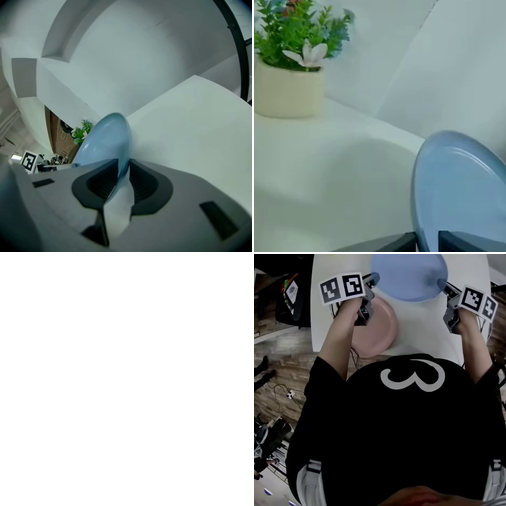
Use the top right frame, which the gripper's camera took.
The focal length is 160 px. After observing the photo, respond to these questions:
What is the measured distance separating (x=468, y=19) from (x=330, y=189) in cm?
53.6

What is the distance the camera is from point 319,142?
0.256 m

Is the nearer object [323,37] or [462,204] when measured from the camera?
[462,204]

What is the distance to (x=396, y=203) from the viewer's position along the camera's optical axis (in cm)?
21.3

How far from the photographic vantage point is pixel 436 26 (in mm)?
419

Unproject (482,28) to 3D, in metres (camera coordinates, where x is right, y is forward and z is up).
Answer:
(0.283, 0.395, 0.309)

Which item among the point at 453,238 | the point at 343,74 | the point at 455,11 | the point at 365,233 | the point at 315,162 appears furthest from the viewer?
the point at 455,11

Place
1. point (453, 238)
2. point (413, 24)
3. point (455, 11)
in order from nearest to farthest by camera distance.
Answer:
point (453, 238), point (413, 24), point (455, 11)

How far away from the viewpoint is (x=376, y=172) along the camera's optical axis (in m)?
0.250

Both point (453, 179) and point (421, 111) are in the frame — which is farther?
point (421, 111)

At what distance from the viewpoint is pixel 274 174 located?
0.604ft

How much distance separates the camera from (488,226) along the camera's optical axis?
5.12 inches

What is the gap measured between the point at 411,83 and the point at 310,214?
45.6cm

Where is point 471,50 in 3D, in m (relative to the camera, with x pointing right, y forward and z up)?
(0.264, 0.435, 0.244)

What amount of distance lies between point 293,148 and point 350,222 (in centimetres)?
12.9

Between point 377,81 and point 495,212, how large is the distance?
0.313 meters

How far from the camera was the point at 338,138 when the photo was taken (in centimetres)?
27.7

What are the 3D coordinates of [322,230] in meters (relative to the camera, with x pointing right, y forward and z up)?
(-0.067, 0.152, -0.105)

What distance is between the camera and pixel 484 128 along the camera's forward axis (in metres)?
0.561

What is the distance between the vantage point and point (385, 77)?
0.334 meters

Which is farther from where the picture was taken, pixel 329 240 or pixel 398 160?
pixel 398 160

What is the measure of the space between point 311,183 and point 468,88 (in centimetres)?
52.4

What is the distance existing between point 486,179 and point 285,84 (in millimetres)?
308
